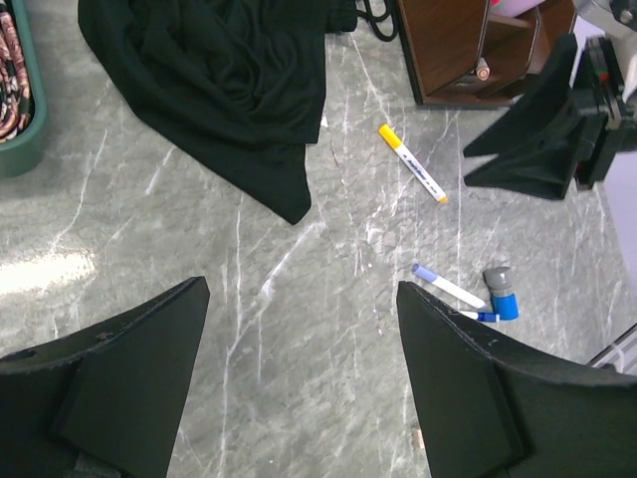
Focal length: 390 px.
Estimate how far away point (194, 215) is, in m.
0.332
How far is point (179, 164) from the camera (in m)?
0.331
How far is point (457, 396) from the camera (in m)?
0.087
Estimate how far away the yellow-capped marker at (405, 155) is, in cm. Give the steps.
Actual span ≈ 12.4 cm
Opposite edges: (381, 126), (445, 203)
Apparent span = sqrt((445 - 381)^2 + (203 - 126)^2) = 100 px
Depth = focal length * actual span / apparent span = 390 * 12.4 / 100 = 48.4 cm
